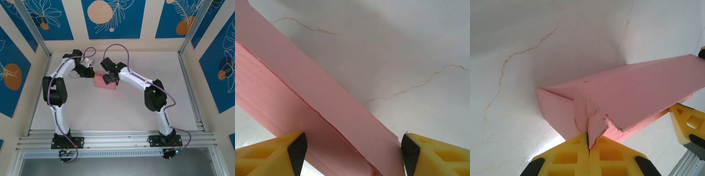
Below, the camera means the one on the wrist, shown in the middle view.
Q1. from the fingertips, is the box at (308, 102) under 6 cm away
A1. yes

